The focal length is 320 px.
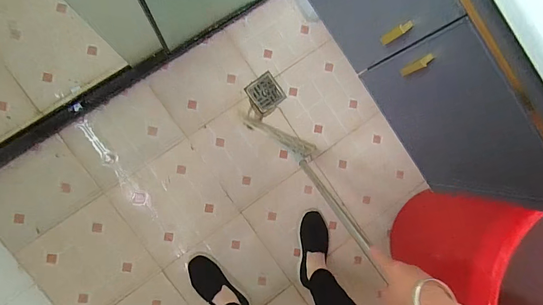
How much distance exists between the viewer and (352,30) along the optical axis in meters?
0.61

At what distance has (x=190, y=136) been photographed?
1041 mm

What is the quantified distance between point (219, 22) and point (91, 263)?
85.1cm

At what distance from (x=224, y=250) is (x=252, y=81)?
0.56 meters

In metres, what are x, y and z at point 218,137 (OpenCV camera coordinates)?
(-0.171, -0.050, 1.049)

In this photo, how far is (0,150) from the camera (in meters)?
0.96

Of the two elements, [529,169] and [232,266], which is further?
[232,266]

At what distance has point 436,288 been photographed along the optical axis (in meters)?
0.41

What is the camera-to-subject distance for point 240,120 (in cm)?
105.4

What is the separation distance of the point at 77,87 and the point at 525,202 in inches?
44.27

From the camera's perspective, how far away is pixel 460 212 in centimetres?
101.7

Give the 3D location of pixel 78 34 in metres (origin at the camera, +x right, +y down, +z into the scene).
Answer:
(-0.588, -0.360, 0.984)

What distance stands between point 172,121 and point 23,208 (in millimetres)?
499

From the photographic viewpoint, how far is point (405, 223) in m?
1.17

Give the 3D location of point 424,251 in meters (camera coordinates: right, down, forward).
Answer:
(0.517, 0.336, 1.093)

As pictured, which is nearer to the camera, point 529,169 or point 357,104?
point 529,169

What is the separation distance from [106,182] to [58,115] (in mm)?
247

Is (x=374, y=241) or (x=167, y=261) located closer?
(x=167, y=261)

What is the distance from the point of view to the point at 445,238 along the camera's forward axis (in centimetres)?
104.6

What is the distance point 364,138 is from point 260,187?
15.78 inches

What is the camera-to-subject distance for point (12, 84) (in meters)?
0.94
